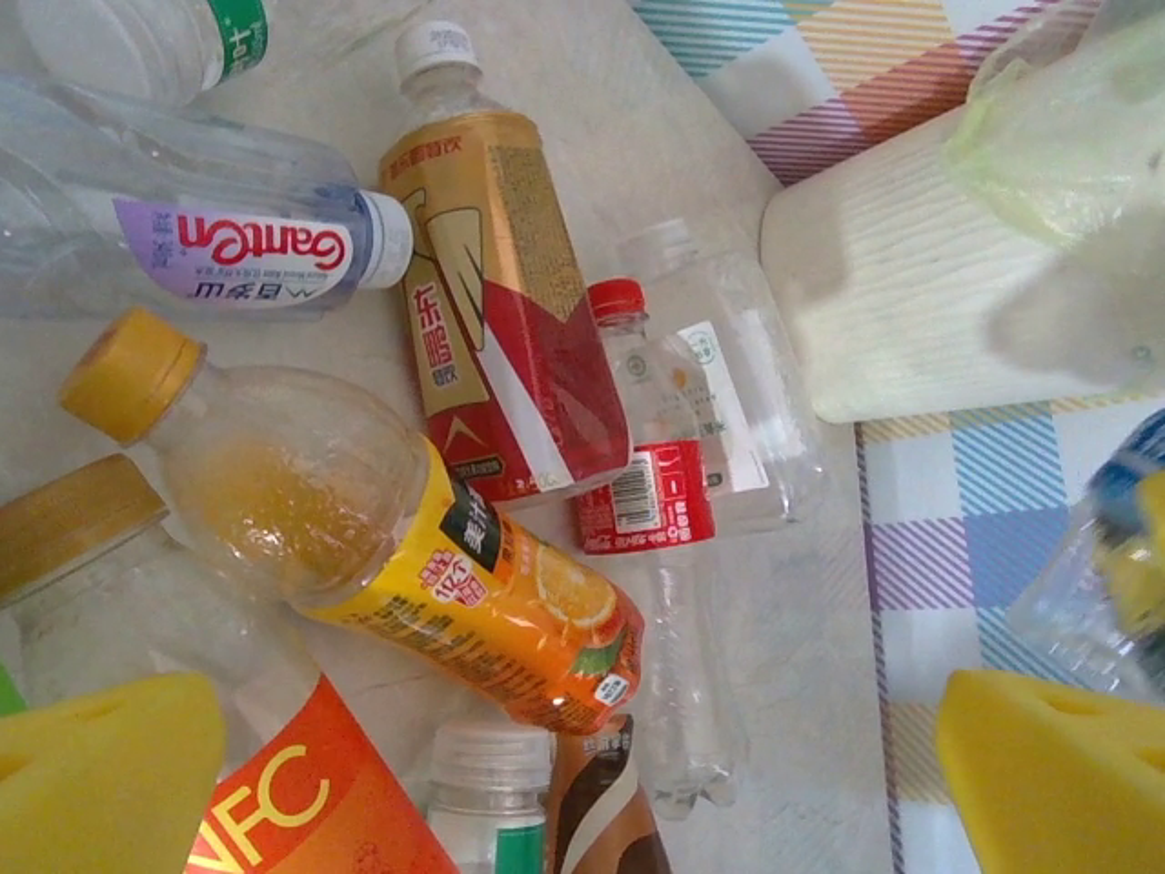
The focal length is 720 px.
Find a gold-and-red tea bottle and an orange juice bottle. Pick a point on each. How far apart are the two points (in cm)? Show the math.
Gold-and-red tea bottle: at (501, 310), depth ≈ 24.9 cm
Orange juice bottle: at (383, 538), depth ≈ 19.5 cm
Gap across the image ≈ 7.6 cm
Depth gap = 24.9 − 19.5 = 5.4 cm
Total distance = √(gap across the image² + depth gap²) = √(7.6² + 5.4²) = 9.3 cm
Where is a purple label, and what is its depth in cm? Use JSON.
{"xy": [199, 237], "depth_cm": 17.4}
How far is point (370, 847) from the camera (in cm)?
17.1
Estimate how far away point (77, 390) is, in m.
0.162
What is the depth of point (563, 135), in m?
0.396
